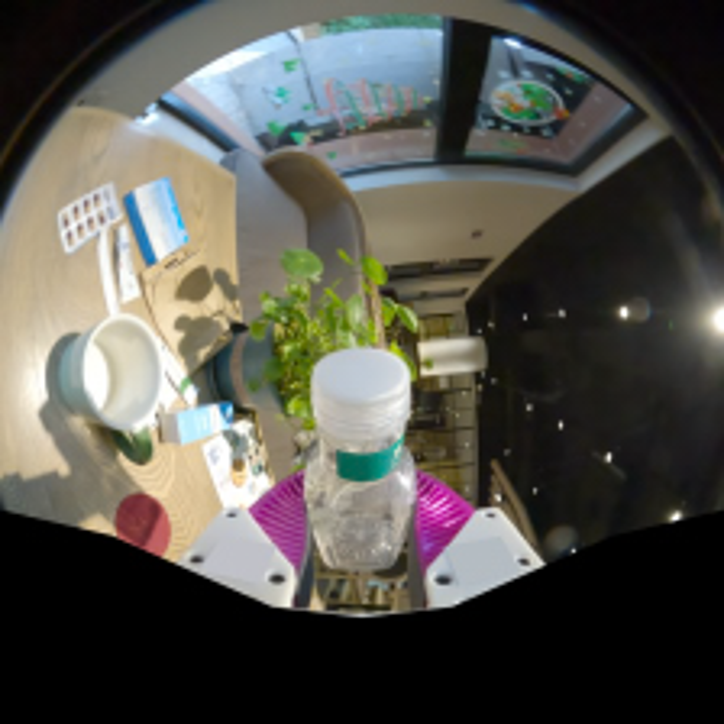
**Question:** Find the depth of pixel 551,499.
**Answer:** approximately 307.5 centimeters

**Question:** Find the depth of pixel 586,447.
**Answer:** approximately 244.2 centimeters

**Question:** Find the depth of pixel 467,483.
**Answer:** approximately 609.7 centimeters

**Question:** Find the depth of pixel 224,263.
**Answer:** approximately 42.5 centimeters

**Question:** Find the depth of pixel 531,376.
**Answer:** approximately 377.4 centimeters

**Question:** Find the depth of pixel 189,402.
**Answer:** approximately 32.0 centimeters

